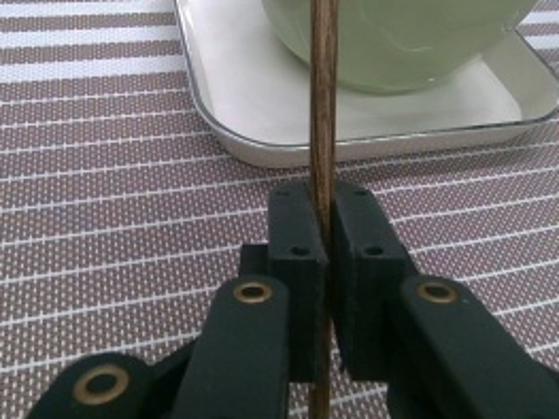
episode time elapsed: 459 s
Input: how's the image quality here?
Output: Soft and a bit grainy
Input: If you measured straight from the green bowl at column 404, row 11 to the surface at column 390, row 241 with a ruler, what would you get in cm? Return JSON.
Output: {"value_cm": 9.2}
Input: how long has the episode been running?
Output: The episode has been running for 459 s.
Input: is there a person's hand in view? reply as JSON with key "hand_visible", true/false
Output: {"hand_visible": false}
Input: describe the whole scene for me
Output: Dark gripper fingers hold a thin brown wooden stick upright in the middle of the view. Behind it, a pale green bowl sits in a white tray with a dark rim. Everything is over a striped, woven-looking brownish and white surface.
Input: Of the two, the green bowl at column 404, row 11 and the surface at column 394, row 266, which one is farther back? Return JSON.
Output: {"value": "green bowl at column 404, row 11"}
